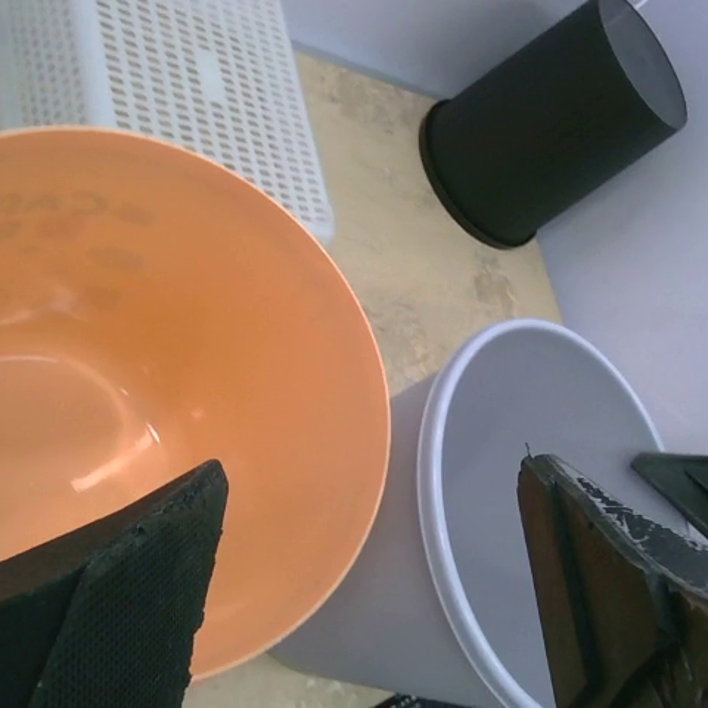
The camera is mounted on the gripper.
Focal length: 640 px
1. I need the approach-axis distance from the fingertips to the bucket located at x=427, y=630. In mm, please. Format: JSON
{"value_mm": 35}
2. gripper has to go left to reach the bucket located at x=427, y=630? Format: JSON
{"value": false}
